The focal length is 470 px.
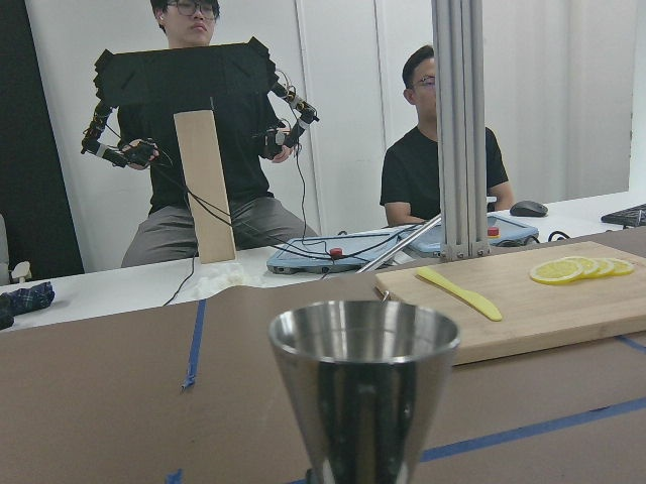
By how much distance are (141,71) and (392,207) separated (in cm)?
98.9

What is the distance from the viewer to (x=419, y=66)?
1.71 m

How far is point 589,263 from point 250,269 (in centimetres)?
77.9

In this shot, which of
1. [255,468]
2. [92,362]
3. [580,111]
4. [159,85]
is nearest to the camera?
[255,468]

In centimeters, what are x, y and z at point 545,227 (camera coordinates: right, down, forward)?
(59.1, -4.6, 124.9)

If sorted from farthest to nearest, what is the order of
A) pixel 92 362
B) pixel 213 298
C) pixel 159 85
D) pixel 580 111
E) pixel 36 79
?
1. pixel 580 111
2. pixel 36 79
3. pixel 159 85
4. pixel 213 298
5. pixel 92 362

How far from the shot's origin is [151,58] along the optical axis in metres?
1.13

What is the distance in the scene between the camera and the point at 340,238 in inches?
48.70

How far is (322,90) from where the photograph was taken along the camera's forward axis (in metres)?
2.51

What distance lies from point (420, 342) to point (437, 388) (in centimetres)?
2.1

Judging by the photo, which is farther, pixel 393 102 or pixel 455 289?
pixel 393 102

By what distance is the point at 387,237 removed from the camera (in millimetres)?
1195

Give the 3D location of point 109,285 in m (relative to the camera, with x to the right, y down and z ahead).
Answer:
(-0.526, 0.101, 1.154)

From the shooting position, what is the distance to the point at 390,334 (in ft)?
0.50

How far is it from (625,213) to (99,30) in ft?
7.49

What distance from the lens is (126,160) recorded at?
4.363ft

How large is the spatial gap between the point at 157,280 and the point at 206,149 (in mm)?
353

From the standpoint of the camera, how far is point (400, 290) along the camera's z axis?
56.9 cm

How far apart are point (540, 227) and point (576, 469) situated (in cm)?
107.1

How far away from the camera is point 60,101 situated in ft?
7.26

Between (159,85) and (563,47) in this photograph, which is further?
(563,47)

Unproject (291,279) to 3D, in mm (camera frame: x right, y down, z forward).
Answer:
(-72, 78, 1040)

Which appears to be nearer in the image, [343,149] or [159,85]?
[159,85]
